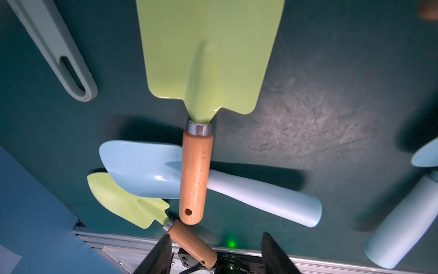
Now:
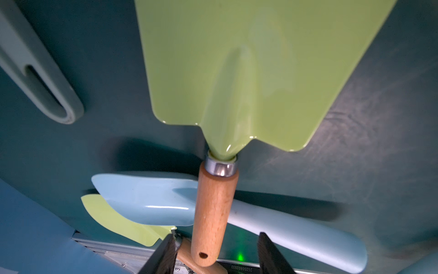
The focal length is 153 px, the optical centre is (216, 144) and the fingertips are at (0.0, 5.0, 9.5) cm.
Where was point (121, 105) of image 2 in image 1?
[126, 87]
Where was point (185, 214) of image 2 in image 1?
[174, 184]
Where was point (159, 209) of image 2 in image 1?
[153, 179]
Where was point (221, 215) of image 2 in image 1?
[200, 170]
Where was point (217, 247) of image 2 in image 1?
[200, 204]
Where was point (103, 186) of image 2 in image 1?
[108, 155]
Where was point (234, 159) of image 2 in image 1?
[208, 123]
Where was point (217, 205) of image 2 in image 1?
[196, 161]
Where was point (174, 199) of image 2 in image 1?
[165, 169]
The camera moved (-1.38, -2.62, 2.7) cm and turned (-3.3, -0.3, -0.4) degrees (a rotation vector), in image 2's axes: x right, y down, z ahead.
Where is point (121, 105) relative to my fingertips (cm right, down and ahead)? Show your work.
Same point in image 1: (126, 87)
Lens distortion: small, but non-square pixels can throw off triangulation
Depth by eye ≈ 8.2 cm
Right of the camera ≈ -5.1 cm
Down from the camera ≈ -1.9 cm
From the fingertips = (right, down, depth) − fingertips = (-5.1, -1.9, 8.2) − (0.0, 5.0, 9.5) = (-5.1, -6.9, -1.3) cm
Between the fingers? no
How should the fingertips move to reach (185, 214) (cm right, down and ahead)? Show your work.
Same point in image 1: (174, 184)
Lens distortion: small
Without the rotation = (174, 184) rotated by (3.3, 0.3, 0.4) degrees = (175, 174)
Parallax in y = 174 − 214 = -40 px
Pixels from centre = 174 − 144 = 30 px
Depth = (focal length × move down − pixels from centre × move ahead) ÷ parallax = (153 × (-2.62) − 30 × 2.7) ÷ (-40) = (-400.86 − 81) ÷ (-40) = -481.86 ÷ (-40) = 12.0 cm
Right of the camera ≈ -2.5 cm
Down from the camera ≈ 5.2 cm
From the fingertips = (right, down, depth) − fingertips = (-2.5, 5.2, 12.0) − (0.0, 5.0, 9.5) = (-2.5, 0.2, 2.5) cm
Between the fingers? no
